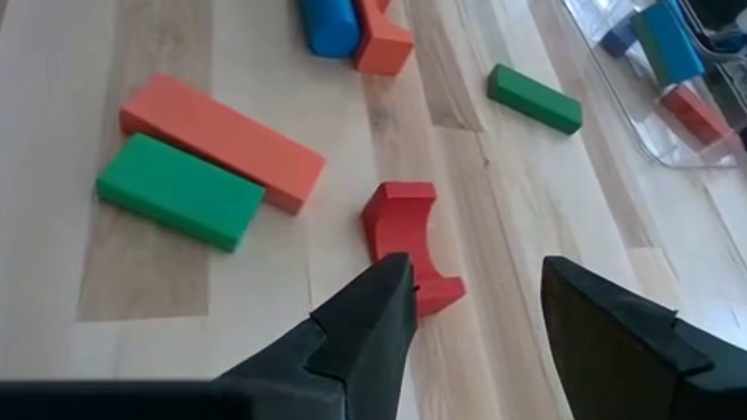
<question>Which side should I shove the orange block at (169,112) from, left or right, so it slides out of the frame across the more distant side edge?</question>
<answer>left</answer>
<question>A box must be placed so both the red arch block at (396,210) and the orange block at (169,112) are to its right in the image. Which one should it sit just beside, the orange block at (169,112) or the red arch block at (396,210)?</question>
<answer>the orange block</answer>
